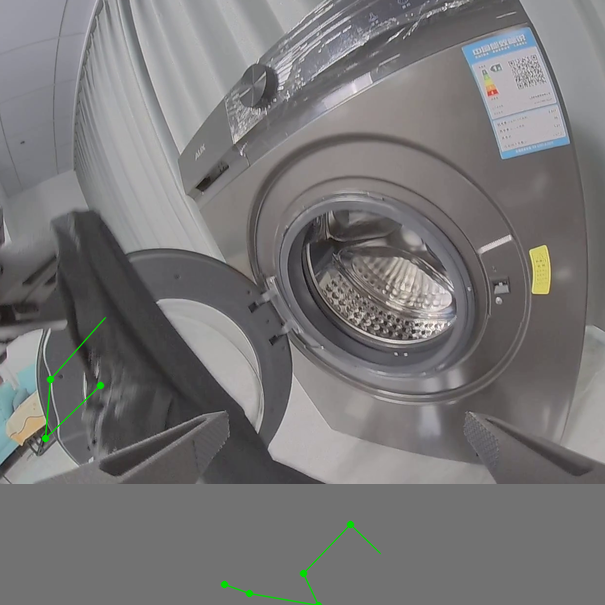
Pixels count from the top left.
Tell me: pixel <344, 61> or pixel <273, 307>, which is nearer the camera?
pixel <344, 61>

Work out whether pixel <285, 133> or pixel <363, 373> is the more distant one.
pixel <363, 373>

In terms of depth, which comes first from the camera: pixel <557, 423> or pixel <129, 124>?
pixel <557, 423>

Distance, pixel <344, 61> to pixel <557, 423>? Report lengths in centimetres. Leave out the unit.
57.7

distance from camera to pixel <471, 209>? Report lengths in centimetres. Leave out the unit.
23.1

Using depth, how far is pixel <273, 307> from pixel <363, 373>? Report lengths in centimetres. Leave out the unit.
21.8

